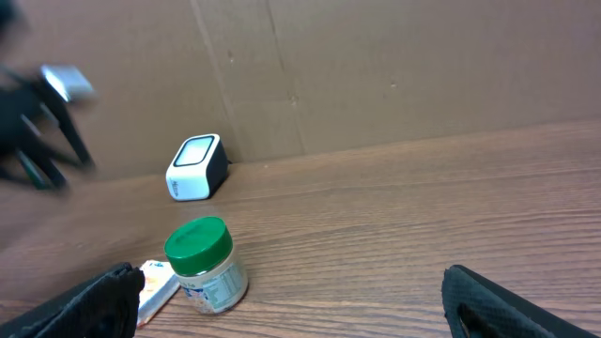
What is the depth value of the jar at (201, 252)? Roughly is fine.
29 cm

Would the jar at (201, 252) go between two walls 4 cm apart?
no

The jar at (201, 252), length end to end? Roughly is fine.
10 cm

